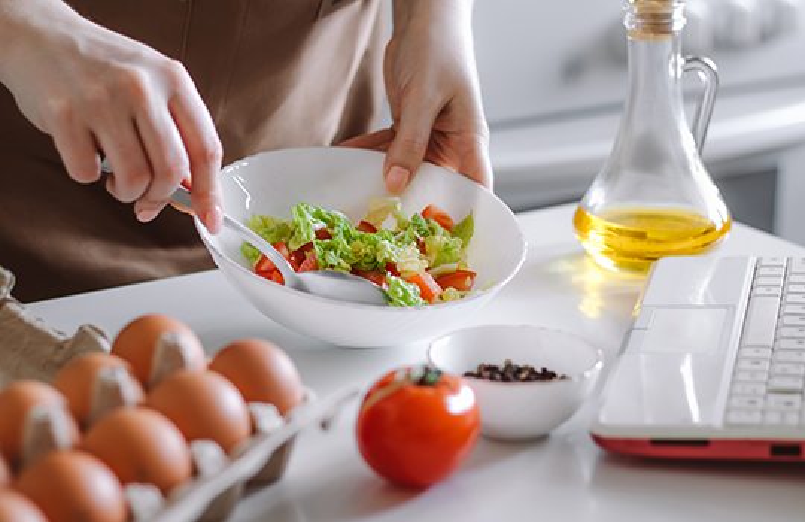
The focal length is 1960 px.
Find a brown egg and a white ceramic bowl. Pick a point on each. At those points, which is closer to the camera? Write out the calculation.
Brown egg: at (140, 448), depth ~ 86.0 cm
White ceramic bowl: at (352, 199), depth ~ 129.1 cm
Comparison: 86.0 < 129.1
Closer: brown egg
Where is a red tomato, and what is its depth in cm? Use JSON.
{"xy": [418, 425], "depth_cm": 95.0}
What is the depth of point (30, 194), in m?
1.39
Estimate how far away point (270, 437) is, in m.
0.89
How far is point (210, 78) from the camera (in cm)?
139.1
